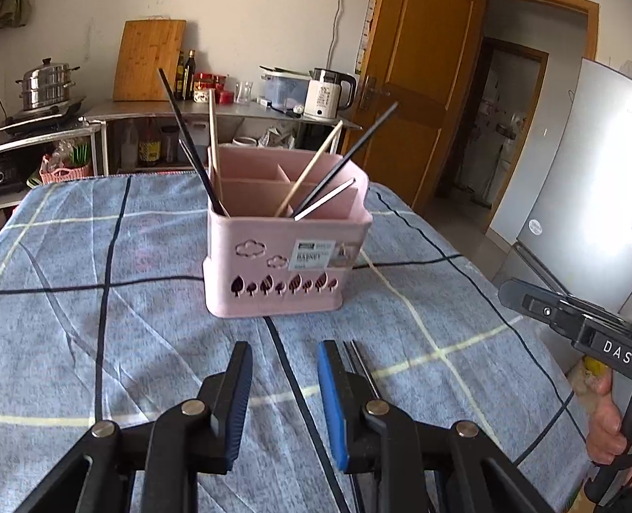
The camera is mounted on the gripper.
Operator: Does the surface at (510, 183) lie farther from the camera than the surface at (305, 106)? Answer yes or no.
Robot: yes
Operator: Does the surface at (329, 108) fall at a range of less than 0.6 m from the camera? Answer yes or no.
Robot: no
Operator: From the camera's point of view, is the surface at (436, 307) more than 0.7 m away? Answer yes or no.
Robot: no
Operator: Let me know the depth of the surface at (469, 211).
Robot: 3.26 m
Operator: What distance is the surface at (481, 54) from the camera at?
Robot: 2.32 m
Operator: Depth estimate for the surface at (347, 64), please.
Robot: 1.55 m
Operator: Measure the straight-line distance from the surface at (329, 108) to the surface at (481, 54).
Robot: 2.56 m
